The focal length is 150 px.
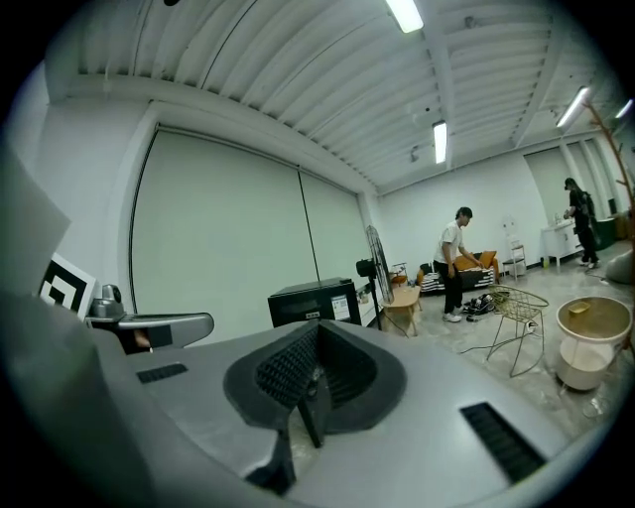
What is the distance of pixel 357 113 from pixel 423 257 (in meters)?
3.344

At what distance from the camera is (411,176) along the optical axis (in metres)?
3.227

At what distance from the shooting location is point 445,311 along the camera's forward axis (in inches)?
69.13

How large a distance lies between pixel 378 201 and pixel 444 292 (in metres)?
2.778

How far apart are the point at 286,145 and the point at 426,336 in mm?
3023

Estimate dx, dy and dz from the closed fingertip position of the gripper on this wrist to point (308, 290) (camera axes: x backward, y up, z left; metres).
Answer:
(-0.535, -0.129, 0.047)

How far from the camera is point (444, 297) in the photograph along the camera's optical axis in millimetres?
2460

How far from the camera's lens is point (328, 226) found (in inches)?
90.38

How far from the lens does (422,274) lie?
126.38 inches

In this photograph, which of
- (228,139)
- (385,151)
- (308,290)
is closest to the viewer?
(308,290)

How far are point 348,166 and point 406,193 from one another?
5.974ft

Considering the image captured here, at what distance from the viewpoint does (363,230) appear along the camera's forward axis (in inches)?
127.58

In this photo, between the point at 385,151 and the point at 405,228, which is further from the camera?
the point at 405,228

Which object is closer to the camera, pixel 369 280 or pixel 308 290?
pixel 308 290

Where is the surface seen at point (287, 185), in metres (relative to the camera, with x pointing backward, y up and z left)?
(-1.845, 0.828, 0.431)

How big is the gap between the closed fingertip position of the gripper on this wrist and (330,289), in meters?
0.545

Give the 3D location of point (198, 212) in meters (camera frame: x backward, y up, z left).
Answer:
(-1.023, 0.295, 1.000)

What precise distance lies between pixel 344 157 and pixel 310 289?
2646 millimetres

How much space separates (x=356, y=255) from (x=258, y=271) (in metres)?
1.884

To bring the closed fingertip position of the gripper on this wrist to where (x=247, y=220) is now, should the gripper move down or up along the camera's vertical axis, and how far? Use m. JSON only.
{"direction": "up", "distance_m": 0.321}

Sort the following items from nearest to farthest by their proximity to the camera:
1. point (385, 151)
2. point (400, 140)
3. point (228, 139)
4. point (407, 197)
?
point (228, 139) < point (400, 140) < point (385, 151) < point (407, 197)

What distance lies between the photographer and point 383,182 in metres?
3.585

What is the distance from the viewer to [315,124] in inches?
66.34

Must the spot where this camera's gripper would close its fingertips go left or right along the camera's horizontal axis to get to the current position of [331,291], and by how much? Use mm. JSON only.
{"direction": "right", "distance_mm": 57}

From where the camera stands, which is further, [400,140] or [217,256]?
[400,140]

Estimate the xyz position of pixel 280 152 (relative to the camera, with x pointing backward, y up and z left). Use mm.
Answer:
(-1740, 1264, 526)

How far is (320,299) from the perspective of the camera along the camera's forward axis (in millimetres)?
629
